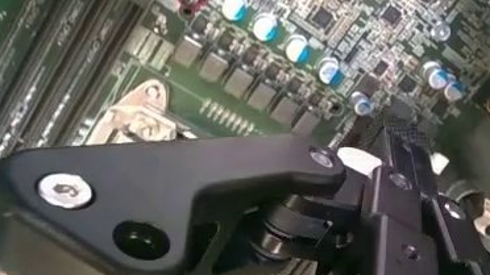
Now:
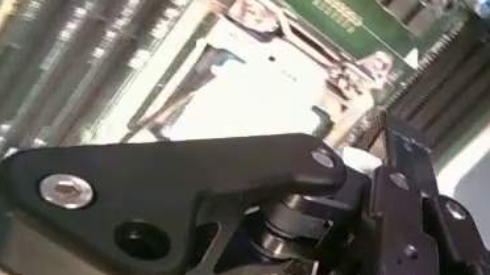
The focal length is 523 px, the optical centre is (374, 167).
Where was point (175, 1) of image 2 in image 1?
[86, 122]
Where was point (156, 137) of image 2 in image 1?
hidden
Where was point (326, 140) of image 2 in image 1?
hidden
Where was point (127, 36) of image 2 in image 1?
hidden
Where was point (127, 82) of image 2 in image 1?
hidden
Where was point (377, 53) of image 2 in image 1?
hidden
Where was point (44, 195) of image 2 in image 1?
on the gripper
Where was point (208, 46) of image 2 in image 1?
hidden
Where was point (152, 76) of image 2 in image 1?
hidden
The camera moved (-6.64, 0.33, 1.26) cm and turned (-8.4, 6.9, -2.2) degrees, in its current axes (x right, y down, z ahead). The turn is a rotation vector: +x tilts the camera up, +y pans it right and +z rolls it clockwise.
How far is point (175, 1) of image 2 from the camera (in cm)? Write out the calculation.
In image 1: (86, 122)
Lens distortion: small
With the camera's turn undone = (86, 122) rotated by (8.4, -6.9, 2.2) degrees = (-8, 23)
Disparity in x = -8 - 175 = -183 px
Pixels from centre = -8 - 374 = -382 px
Depth = (focal length * move right - pixels from centre * move ahead) / disparity = (523 * (-6.64) - (-382) * 1.26) / (-183) = (-3472.72 - (-481.32)) / (-183) = -2991.4 / (-183) = 16.3 cm
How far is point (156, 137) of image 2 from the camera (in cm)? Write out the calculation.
In image 1: hidden, so can't triangulate
Depth by eye ~ 18.0 cm
